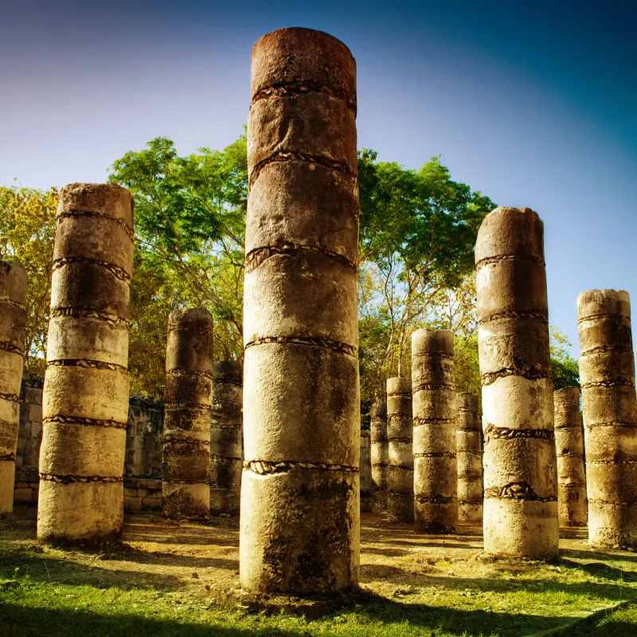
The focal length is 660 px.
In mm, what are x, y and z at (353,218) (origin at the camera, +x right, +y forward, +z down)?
(326, 6090, -920)

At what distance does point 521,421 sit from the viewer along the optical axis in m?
8.85

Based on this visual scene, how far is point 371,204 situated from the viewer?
19.0 meters

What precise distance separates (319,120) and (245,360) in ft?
7.34

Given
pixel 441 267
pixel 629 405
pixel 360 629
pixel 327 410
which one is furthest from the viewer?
pixel 441 267

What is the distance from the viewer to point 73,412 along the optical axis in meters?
8.49

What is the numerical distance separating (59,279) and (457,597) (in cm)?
647

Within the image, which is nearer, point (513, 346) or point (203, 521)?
point (513, 346)

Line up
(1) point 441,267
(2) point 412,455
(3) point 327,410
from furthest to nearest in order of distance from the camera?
1. (1) point 441,267
2. (2) point 412,455
3. (3) point 327,410

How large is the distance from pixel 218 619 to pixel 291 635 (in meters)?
0.67

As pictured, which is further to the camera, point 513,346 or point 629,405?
point 629,405

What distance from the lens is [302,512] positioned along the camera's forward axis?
5.12m

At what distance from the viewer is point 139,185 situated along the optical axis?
59.4 ft

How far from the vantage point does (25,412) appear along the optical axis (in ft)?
46.7

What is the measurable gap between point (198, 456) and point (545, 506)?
7501mm

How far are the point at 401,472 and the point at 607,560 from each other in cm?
793

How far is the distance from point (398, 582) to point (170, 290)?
65.8 feet

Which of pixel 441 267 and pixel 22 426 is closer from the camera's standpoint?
pixel 22 426

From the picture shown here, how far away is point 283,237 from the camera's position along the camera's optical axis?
224 inches

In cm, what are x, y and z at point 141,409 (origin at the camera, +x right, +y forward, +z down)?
(-463, 1730, 238)

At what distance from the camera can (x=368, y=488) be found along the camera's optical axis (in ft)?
73.9

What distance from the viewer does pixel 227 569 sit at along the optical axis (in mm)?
7160

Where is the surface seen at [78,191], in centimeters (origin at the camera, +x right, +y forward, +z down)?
(-333, 917, -176)
